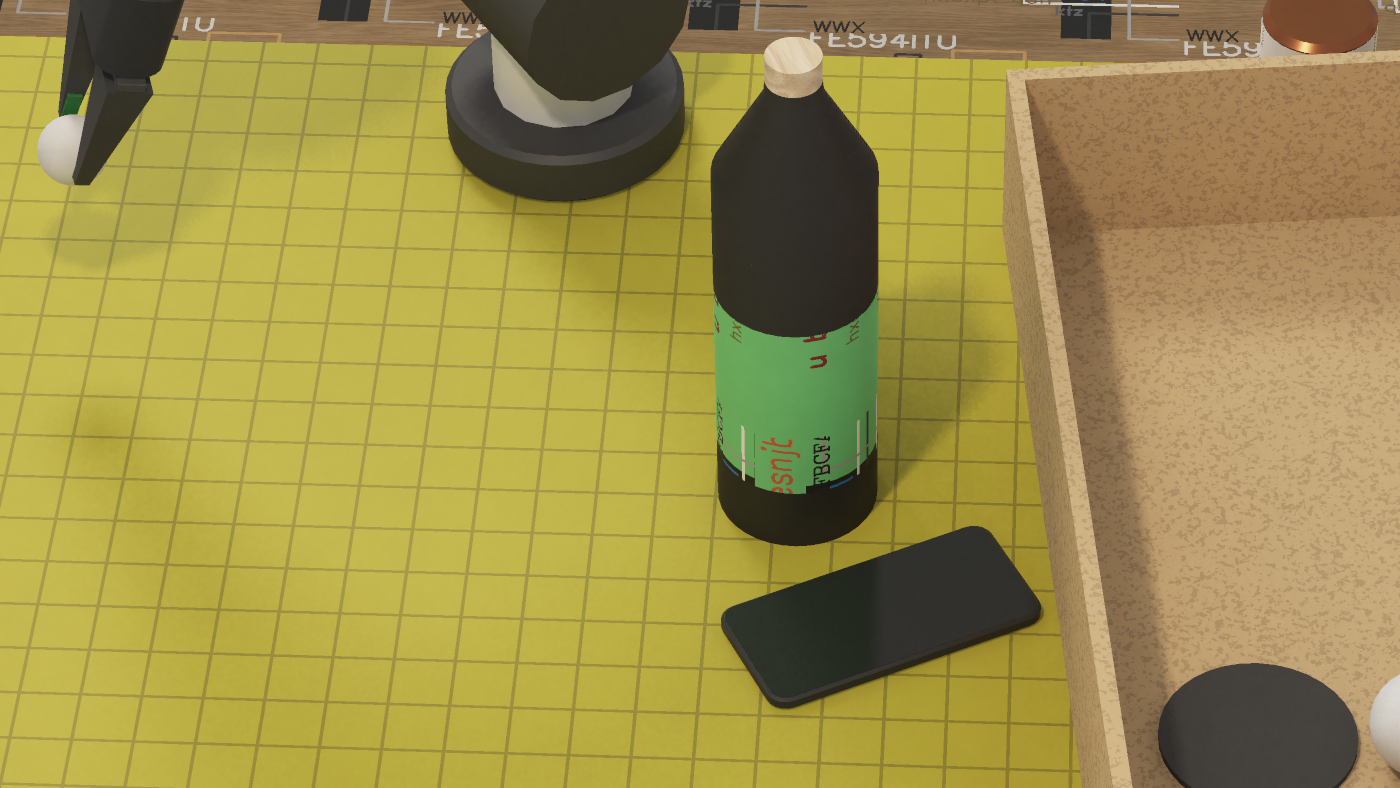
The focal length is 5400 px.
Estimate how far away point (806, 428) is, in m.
2.88
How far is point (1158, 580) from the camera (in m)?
2.92
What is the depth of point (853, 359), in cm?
286.7
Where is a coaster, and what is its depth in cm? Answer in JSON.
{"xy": [1257, 730], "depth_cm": 283.0}
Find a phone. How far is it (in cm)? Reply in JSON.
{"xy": [880, 616], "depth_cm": 289.4}
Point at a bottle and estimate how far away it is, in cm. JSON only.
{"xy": [795, 309], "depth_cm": 282.6}
